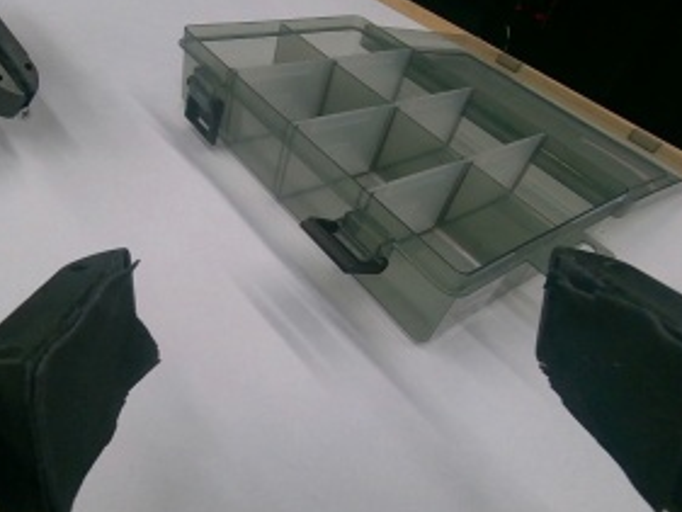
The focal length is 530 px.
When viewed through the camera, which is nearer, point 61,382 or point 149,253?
point 61,382

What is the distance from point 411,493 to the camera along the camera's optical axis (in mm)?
166

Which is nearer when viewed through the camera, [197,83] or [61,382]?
[61,382]

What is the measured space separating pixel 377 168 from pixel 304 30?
10.6cm

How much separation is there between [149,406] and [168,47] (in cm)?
25.8

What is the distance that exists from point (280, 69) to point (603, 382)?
219 mm

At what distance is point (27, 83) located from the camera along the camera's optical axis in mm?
212

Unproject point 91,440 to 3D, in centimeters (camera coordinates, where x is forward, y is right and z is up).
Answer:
(7.4, -3.6, -2.7)

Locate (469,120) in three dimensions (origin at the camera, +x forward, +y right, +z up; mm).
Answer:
(303, 71, 77)

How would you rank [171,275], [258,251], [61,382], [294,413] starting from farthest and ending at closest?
[258,251] > [171,275] > [294,413] > [61,382]

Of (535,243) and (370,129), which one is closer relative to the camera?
(535,243)

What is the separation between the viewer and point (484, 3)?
154.5 centimetres

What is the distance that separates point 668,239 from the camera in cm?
31.7

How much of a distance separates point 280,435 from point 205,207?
111 millimetres

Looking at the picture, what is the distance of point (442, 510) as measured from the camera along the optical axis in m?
0.165

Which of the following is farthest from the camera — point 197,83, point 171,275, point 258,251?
point 197,83

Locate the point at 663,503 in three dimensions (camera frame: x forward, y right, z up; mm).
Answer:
(75, 43, -33)

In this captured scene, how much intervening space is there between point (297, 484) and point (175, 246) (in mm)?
105

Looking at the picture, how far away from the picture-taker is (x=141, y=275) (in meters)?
0.196

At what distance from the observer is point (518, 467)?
0.184m

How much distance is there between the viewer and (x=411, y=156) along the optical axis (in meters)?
0.261

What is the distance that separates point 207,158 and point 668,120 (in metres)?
1.673

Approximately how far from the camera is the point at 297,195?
0.761 feet
